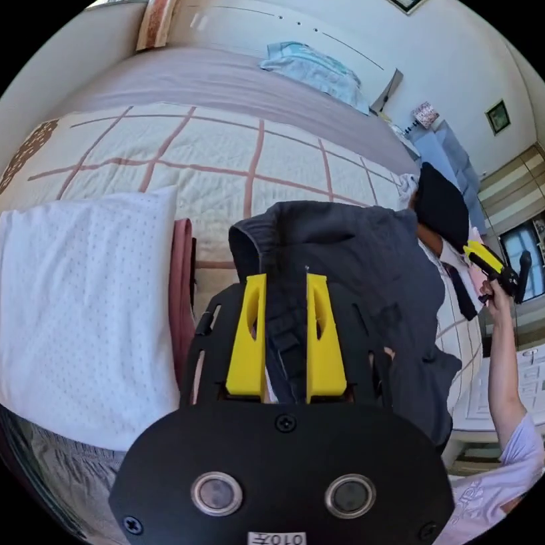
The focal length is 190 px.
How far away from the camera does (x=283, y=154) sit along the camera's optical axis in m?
0.41

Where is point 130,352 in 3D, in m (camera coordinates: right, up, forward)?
(-0.104, -0.057, 0.106)

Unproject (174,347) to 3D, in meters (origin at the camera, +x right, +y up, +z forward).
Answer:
(-0.088, -0.066, 0.145)

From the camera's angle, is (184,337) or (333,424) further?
(184,337)

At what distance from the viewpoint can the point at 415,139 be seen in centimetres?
146.6

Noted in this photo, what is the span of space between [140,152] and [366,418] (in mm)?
474

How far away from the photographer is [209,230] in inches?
10.84

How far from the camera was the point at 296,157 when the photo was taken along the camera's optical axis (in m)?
0.42

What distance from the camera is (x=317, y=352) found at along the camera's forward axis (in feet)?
0.24

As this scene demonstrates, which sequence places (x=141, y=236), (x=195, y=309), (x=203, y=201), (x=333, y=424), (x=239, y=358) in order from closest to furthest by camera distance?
(x=333, y=424) < (x=239, y=358) < (x=141, y=236) < (x=195, y=309) < (x=203, y=201)

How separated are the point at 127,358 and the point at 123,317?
0.03m

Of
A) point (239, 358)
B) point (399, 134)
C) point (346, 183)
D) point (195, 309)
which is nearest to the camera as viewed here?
point (239, 358)

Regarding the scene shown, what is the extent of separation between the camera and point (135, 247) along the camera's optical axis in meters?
0.13

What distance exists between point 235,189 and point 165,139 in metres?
0.21

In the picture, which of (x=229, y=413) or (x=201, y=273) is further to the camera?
(x=201, y=273)

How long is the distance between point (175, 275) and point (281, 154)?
0.40m

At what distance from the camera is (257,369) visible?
67mm

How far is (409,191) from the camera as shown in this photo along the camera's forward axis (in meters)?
0.57

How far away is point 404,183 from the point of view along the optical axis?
2.020 ft

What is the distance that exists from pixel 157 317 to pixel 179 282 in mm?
41

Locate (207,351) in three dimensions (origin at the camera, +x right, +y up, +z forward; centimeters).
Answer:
(-2.8, -3.3, 7.3)

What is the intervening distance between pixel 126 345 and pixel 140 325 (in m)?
0.02
